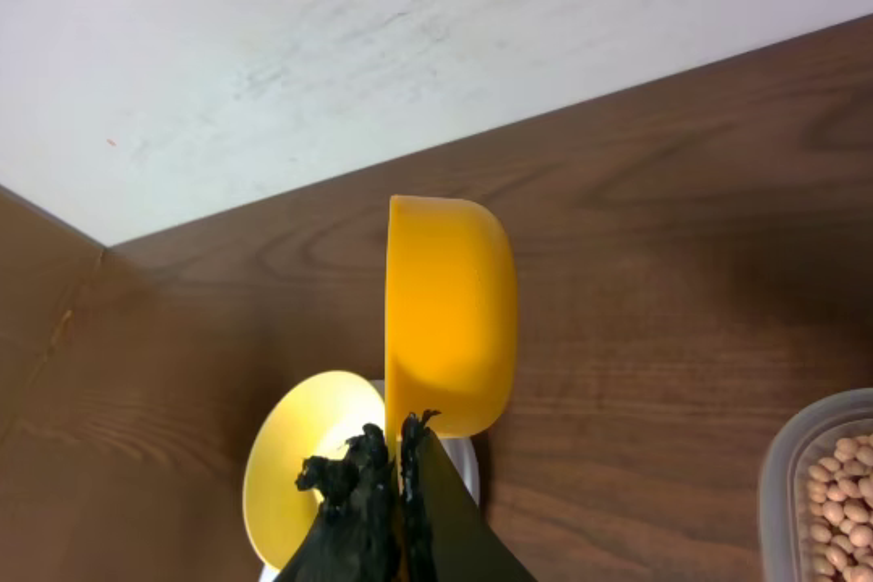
The longest side of the scoop @ x=451, y=288 is approximately 55 millimetres.
Relative to the camera, the scoop @ x=451, y=288 sits at a depth of 112 millimetres.
